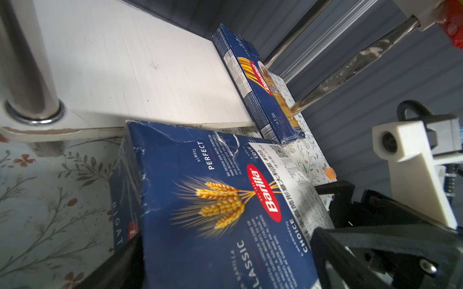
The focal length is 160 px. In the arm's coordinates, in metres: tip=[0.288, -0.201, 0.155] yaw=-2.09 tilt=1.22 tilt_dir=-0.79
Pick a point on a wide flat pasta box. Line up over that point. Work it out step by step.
Wide flat pasta box: pixel (212, 200)
Where the gripper would land: (226, 239)
Offset right in the picture: about -0.008 m
Offset up in the picture: about 0.022 m
Picture right, in the arm's axes = (cos(yaw), sin(yaw)) = (cos(-2.09), sin(-2.09)) = (-0.496, -0.868)
Picture up, in the arm's axes = (-sin(yaw), cos(yaw)) = (0.868, -0.496)
Move = offset right * picture right + offset up * picture up = -0.008 * (-0.496, -0.868) + 0.022 * (0.868, -0.496) = (0.023, -0.004) m
Target = tip + move = (0.288, -0.201) + (0.023, -0.004) = (0.311, -0.205) m
Distance to move = sqrt(0.023^2 + (-0.004)^2) = 0.023 m
Already lined up (within 0.02 m)? 0.023 >= 0.02, so no
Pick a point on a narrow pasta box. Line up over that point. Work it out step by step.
Narrow pasta box: pixel (256, 82)
Where the gripper would land: (226, 239)
Offset right in the picture: about 0.083 m
Offset up in the picture: about 0.262 m
Picture right, in the arm's axes = (cos(yaw), sin(yaw)) = (cos(-2.09), sin(-2.09)) = (-0.496, -0.868)
Picture up, in the arm's axes = (-sin(yaw), cos(yaw)) = (0.868, -0.496)
Move = offset right * picture right + offset up * picture up = 0.083 * (-0.496, -0.868) + 0.262 * (0.868, -0.496) = (0.186, -0.202) m
Target = tip + move = (0.288, -0.201) + (0.186, -0.202) = (0.474, -0.403) m
Distance to move = sqrt(0.186^2 + (-0.202)^2) = 0.275 m
Already lined up (within 0.02 m)? 0.275 >= 0.02, so no
